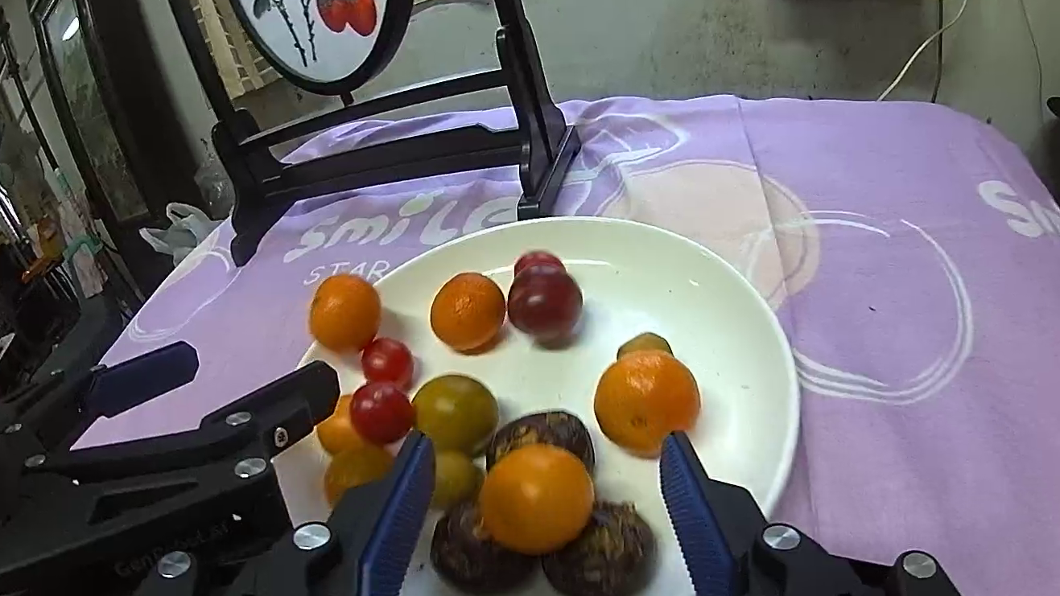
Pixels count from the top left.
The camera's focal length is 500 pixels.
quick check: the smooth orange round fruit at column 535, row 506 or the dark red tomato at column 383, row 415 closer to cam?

smooth orange round fruit

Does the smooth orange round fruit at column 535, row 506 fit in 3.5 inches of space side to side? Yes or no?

Yes.

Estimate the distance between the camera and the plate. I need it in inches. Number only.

11.1

